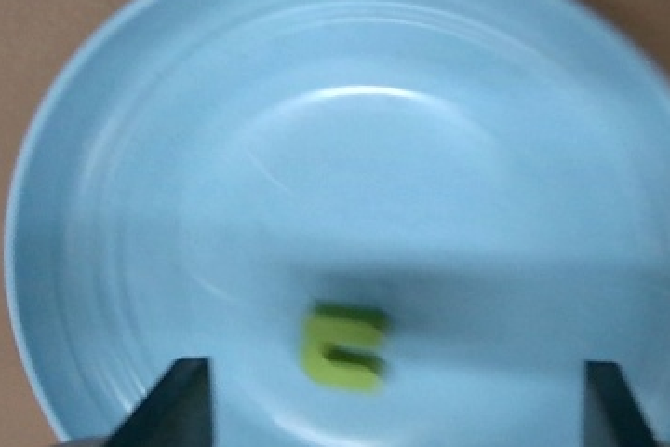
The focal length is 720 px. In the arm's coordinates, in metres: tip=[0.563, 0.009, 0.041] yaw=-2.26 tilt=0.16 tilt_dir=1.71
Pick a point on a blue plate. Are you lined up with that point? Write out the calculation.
Blue plate: pixel (388, 127)
Going straight down, the gripper lands at: (424, 316)
Gap right in the image ≈ -0.008 m
Gap up in the image ≈ 0.055 m
Image right, in the arm's axes = (cos(yaw), sin(yaw)) = (cos(-2.26), sin(-2.26)) = (-0.636, -0.772)
Image up, in the arm's axes = (-sin(yaw), cos(yaw)) = (0.772, -0.636)
Move = gap right * image right + gap up * image up = -0.008 * (-0.636, -0.772) + 0.055 * (0.772, -0.636) = (0.048, -0.029) m
Goal = tip + move = (0.563, 0.009) + (0.048, -0.029) = (0.611, -0.020) m
Length of the move = sqrt(0.048^2 + (-0.029)^2) = 0.056 m
Lined up (within 0.02 m)? 0.056 >= 0.02, so no
